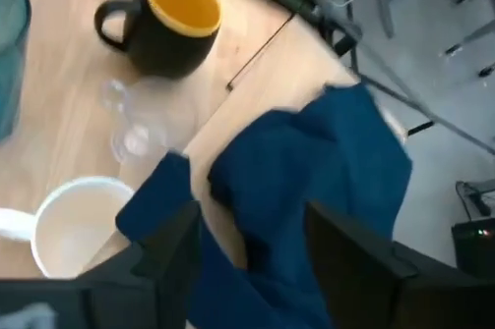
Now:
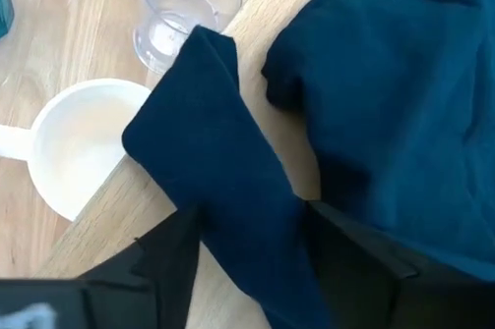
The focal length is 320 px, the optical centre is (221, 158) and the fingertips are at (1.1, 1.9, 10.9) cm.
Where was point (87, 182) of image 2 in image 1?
[75, 258]
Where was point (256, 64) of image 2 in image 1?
[204, 172]
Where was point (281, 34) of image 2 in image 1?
[220, 155]
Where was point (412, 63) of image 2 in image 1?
[299, 175]
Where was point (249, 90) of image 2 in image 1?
[198, 189]
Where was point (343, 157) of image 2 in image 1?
[257, 237]
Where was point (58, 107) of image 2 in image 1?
[59, 197]
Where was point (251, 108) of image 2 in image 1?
[200, 201]
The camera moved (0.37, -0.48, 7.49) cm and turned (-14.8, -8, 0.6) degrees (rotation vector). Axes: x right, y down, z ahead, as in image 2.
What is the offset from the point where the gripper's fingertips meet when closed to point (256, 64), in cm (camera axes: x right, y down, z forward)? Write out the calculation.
Same point in image 1: (204, 172)
Lens distortion: small
With the camera's turn undone = (204, 172) rotated by (14.8, 8, -0.6) degrees = (249, 88)
Shift in y = 88 − 64 = 24 px
Pixels from centre = 88 − 158 = -70 px
Depth = (focal length × move down − pixels from centre × move ahead) ÷ shift = (320 × (-0.48) − (-70) × 7.49) ÷ 24 = (-153.6 − (-524.3)) ÷ 24 = 370.7 ÷ 24 = 15.4 cm
Right of the camera = (x − centre x) × depth ÷ focal length = (256 − 221) × 15.4 ÷ 320 = 1.7 cm
Down from the camera = (y − centre y) × depth ÷ focal length = (64 − 158) × 15.4 ÷ 320 = -4.5 cm
Offset = (right, down, depth) − fingertips = (1.7, -4.5, 15.4) − (1.1, 1.9, 10.9) = (0.6, -6.4, 4.5) cm
Between the fingers? no
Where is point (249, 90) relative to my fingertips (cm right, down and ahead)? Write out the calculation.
Same point in image 1: (198, 189)
Lens distortion: small, but the shift is too small to rely on once the turn is undone
Depth ≈ 14.7 cm
Right of the camera = (x − centre x) × depth ÷ focal length = (249 − 221) × 14.7 ÷ 320 = 1.3 cm
Down from the camera = (y − centre y) × depth ÷ focal length = (90 − 158) × 14.7 ÷ 320 = -3.1 cm
Offset = (right, down, depth) − fingertips = (1.3, -3.1, 14.7) − (1.1, 1.9, 10.9) = (0.2, -5.0, 3.8) cm
Between the fingers? no
